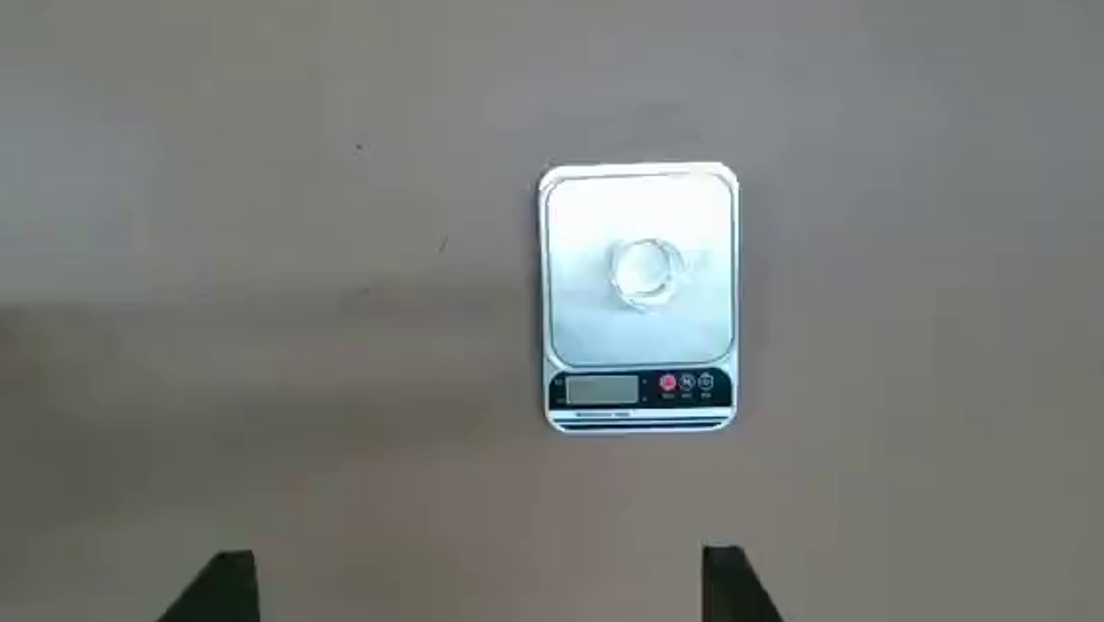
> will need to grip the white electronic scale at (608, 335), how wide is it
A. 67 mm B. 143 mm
B.
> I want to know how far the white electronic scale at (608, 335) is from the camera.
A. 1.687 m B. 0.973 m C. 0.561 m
C.
